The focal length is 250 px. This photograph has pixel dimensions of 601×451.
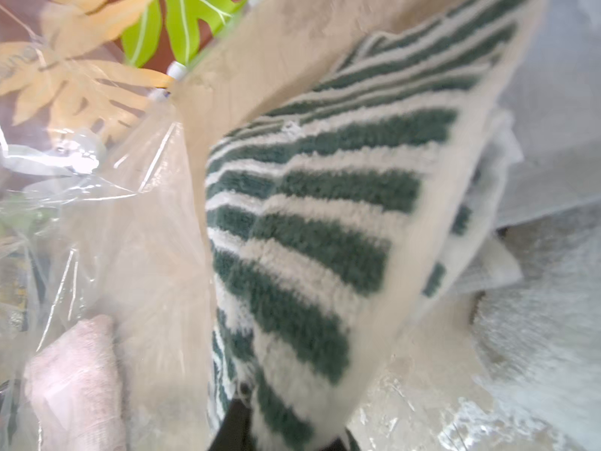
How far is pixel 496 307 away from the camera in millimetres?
135

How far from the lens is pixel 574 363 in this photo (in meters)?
0.11

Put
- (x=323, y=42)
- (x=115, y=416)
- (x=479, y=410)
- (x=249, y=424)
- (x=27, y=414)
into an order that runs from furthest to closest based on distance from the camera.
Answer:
(x=27, y=414)
(x=115, y=416)
(x=323, y=42)
(x=479, y=410)
(x=249, y=424)

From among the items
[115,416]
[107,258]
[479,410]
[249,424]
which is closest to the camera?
[249,424]

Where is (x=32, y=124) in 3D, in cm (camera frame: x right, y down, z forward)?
(-36.3, -12.8, 30.3)

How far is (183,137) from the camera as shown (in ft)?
0.92

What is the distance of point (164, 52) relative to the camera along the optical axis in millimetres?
300

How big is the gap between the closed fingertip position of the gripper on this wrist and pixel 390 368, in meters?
0.11

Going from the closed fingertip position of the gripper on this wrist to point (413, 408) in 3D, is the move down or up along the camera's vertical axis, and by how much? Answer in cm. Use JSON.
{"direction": "down", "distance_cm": 5.4}

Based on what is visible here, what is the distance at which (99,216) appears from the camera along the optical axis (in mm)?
340

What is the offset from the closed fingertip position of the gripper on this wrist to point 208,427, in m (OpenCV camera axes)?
(-0.074, 0.120, 0.127)

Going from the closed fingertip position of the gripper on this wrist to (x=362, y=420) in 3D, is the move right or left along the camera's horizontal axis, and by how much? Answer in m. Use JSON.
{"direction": "right", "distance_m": 0.050}

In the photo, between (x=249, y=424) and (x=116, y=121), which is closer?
(x=249, y=424)

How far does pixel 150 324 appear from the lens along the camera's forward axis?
10.67 inches

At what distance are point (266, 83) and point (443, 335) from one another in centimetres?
23.6

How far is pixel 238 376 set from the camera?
79mm

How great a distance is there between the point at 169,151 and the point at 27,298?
0.35 meters

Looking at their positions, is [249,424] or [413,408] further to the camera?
[413,408]

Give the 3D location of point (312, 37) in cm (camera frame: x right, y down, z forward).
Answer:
(1.0, -15.5, 22.5)

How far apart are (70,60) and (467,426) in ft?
1.54

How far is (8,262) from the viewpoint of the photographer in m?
0.39

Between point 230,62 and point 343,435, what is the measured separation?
304 mm

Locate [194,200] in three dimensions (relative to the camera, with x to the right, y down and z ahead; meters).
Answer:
(-0.115, -0.025, 0.261)

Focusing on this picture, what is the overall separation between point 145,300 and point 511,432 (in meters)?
0.32

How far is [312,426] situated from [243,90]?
0.865 ft

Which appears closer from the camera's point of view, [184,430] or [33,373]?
[184,430]

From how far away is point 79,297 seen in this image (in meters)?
0.34
